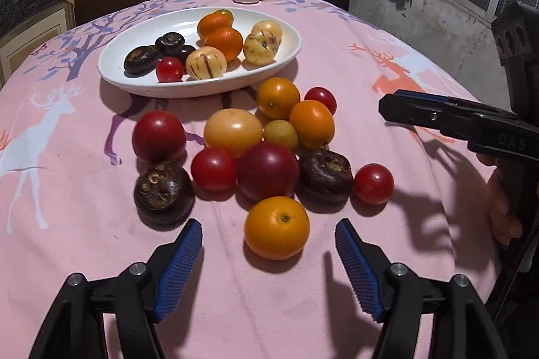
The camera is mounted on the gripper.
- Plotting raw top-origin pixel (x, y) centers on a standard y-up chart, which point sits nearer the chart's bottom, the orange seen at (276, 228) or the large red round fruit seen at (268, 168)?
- the large red round fruit
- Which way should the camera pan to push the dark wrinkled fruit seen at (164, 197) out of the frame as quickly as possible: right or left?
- right
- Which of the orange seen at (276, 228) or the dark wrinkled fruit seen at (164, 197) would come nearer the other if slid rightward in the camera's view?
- the dark wrinkled fruit
